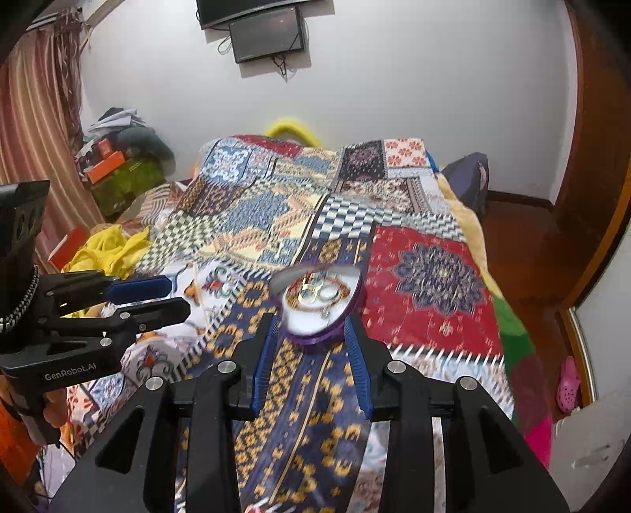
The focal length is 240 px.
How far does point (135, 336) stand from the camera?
0.374 feet

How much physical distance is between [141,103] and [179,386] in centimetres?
200.8

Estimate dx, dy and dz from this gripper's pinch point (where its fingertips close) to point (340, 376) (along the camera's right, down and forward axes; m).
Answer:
(0.026, 0.061, 0.060)

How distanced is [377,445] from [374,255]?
21.8 centimetres

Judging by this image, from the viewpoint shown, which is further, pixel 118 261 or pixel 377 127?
pixel 377 127

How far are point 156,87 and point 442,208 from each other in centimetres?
183.3

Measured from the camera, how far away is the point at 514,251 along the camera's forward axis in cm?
102.2

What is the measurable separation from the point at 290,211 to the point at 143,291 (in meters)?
0.28

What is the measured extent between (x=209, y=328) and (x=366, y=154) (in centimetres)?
65.3

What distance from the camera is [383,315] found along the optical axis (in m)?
0.23

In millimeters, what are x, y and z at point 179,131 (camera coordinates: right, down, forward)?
(-898, -904, 1364)

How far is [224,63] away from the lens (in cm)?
102.5

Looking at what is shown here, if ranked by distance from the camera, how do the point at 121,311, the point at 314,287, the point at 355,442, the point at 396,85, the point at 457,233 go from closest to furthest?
the point at 121,311 < the point at 355,442 < the point at 314,287 < the point at 457,233 < the point at 396,85

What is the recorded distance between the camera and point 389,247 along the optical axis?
30.2 cm

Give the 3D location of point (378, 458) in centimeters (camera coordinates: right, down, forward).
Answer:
(5.1, 14.3, 12.7)

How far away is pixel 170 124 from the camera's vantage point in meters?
1.32

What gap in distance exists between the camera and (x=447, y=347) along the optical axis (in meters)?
0.18

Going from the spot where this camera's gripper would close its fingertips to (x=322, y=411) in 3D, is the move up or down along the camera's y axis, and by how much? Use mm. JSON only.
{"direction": "down", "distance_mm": 84}

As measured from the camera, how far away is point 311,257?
0.32m

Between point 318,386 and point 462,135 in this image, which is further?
point 462,135

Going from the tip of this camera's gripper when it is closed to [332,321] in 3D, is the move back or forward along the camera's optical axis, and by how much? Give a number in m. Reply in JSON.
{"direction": "forward", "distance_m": 0.078}

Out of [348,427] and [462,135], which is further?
[462,135]

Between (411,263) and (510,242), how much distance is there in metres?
1.35

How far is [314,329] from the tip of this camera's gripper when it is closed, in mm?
76

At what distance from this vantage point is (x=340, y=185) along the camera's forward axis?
60.5 cm

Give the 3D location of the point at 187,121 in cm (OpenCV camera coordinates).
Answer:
(-81.7, -94.3, 130.9)

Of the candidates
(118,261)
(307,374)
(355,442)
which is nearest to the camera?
(355,442)
